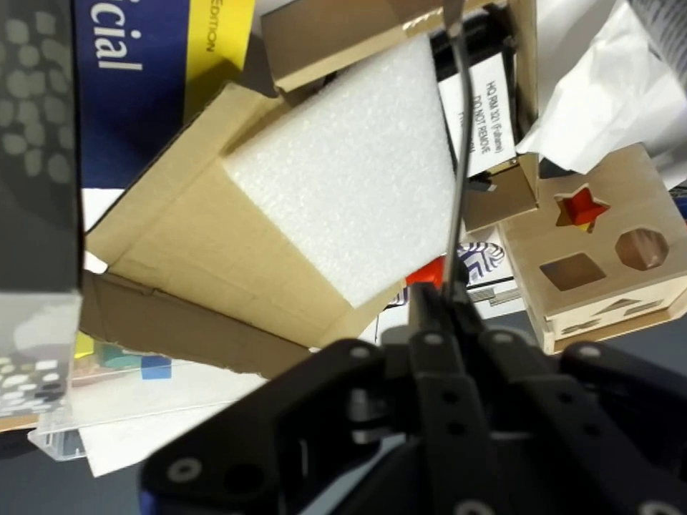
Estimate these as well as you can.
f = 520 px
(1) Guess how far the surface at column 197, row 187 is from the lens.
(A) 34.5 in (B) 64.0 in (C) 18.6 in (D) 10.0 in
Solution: (D) 10.0 in
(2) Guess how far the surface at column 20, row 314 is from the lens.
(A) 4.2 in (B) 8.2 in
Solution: (A) 4.2 in
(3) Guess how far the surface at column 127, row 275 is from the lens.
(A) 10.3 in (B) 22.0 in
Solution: (A) 10.3 in
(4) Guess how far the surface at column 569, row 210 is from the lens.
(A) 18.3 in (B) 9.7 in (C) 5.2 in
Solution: (A) 18.3 in
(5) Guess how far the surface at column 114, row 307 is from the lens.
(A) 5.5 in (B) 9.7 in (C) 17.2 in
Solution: (B) 9.7 in
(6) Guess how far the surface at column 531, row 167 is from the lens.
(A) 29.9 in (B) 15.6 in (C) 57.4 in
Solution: (B) 15.6 in
